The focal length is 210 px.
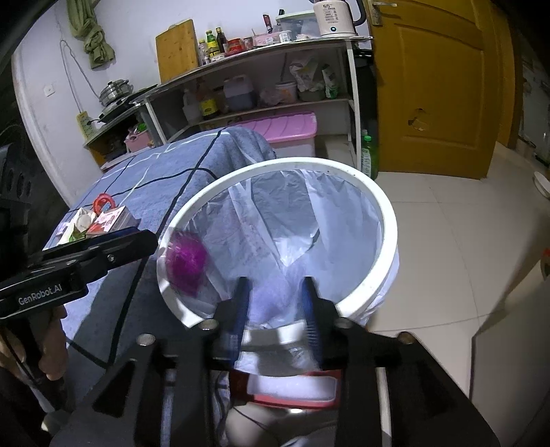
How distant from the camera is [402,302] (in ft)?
1.85

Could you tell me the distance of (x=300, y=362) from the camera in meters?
0.14

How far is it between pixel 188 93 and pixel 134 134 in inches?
15.89

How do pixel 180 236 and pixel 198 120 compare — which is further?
pixel 198 120

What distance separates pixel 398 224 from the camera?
773 millimetres

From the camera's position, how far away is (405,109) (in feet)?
2.43

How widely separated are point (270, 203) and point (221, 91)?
1.12 metres

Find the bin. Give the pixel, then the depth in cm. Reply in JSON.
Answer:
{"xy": [388, 220], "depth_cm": 16.3}

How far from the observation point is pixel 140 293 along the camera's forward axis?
178 mm

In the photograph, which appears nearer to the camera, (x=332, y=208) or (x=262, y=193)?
(x=332, y=208)

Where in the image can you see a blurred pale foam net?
(271, 303)

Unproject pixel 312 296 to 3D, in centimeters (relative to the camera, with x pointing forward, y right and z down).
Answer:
(9.9, 1.9, 3.2)

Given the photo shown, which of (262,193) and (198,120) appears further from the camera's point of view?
(198,120)

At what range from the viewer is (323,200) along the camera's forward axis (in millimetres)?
280

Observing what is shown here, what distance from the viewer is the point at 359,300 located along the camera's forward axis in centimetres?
12.3

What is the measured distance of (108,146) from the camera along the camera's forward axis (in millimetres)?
1124

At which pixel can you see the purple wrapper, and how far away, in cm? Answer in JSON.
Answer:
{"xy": [187, 261], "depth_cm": 21.3}

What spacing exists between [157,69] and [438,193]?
6.365 ft

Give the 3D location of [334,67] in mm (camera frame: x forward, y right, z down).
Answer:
(875, 336, -905)

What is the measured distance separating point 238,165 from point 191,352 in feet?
1.31
